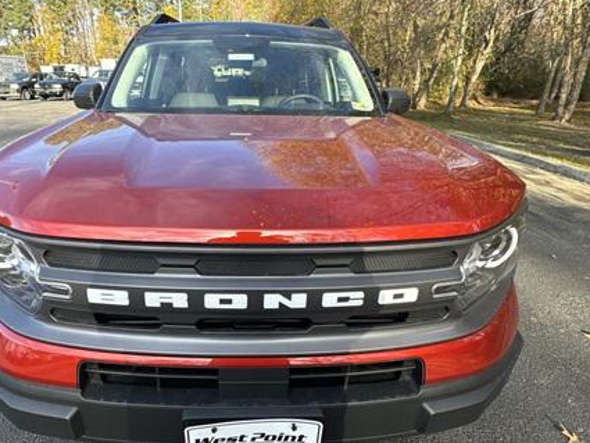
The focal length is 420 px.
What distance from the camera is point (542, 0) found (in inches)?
654

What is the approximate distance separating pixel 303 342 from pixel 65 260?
2.40 ft

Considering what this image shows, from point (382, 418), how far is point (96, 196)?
110cm

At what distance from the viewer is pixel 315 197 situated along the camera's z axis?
1213 mm

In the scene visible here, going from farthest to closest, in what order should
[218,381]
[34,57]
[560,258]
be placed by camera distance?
[34,57] > [560,258] > [218,381]

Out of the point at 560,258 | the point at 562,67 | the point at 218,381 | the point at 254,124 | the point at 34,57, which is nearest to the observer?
the point at 218,381

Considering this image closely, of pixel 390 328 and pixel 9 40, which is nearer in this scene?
pixel 390 328

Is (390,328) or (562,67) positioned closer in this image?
(390,328)

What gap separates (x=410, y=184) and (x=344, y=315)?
46 cm

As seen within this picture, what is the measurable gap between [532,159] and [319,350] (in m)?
9.04

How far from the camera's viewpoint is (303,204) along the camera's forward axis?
119 centimetres

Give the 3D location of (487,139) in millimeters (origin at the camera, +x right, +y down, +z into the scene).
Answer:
(4916, -2133, 11357)

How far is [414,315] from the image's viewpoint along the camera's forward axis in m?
1.35

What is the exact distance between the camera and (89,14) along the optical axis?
61869 mm

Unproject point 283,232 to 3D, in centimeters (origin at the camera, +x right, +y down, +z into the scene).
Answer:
(-4, 3, 114)

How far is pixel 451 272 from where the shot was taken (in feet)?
4.31

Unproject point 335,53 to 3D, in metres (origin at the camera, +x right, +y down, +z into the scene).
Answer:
(0.26, -1.14, 2.84)

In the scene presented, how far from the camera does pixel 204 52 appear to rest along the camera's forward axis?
259 centimetres

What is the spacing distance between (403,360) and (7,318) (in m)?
1.23

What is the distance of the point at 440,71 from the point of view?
74.2 feet

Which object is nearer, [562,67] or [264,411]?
[264,411]

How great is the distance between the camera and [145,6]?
64.1m

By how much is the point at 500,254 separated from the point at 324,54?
1.90m
